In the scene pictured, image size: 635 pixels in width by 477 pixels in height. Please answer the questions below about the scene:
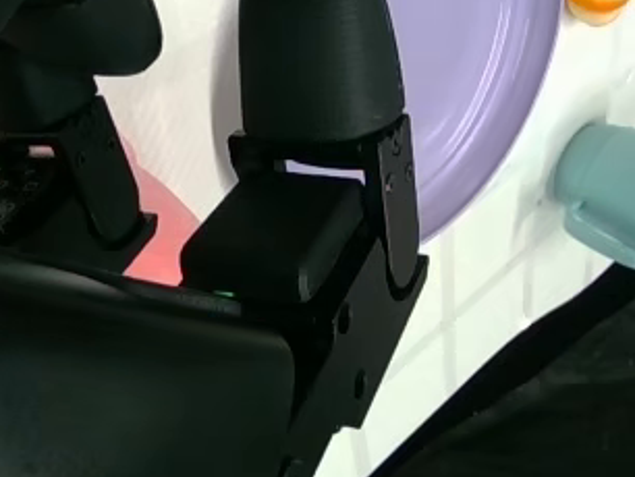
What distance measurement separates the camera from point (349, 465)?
1.799 ft

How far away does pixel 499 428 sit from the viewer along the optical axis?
38.11 inches

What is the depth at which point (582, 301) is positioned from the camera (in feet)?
3.594

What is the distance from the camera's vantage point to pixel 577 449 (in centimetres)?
95.6

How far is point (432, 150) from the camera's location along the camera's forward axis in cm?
42.8

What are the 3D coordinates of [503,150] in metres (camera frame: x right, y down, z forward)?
(0.101, -0.048, 0.444)

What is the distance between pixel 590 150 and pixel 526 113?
0.122m

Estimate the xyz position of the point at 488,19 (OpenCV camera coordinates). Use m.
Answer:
(0.088, -0.112, 0.412)

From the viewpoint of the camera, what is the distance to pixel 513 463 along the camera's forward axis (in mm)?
942

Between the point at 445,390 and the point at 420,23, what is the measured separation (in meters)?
0.306

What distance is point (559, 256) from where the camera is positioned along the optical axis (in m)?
0.632

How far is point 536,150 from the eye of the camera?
0.531 metres

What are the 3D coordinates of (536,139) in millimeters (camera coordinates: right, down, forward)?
(140, -64, 523)

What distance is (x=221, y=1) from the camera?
0.995 feet
